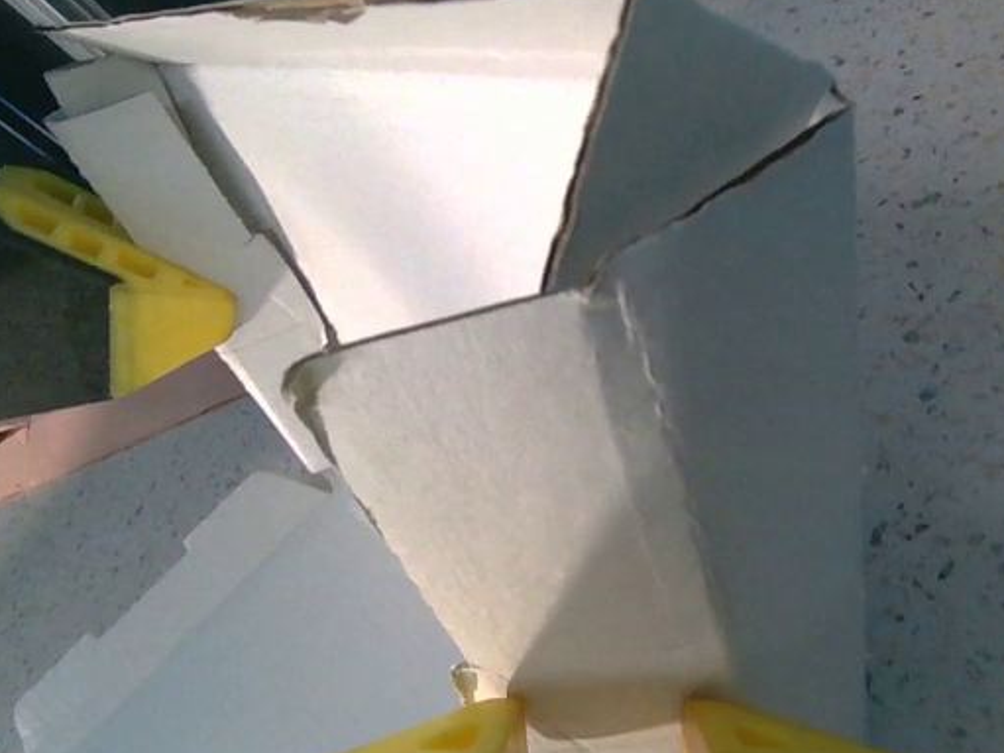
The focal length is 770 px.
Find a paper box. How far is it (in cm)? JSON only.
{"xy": [574, 280], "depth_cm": 6.5}
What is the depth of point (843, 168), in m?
0.072
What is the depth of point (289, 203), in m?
0.194
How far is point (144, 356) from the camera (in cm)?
20.7
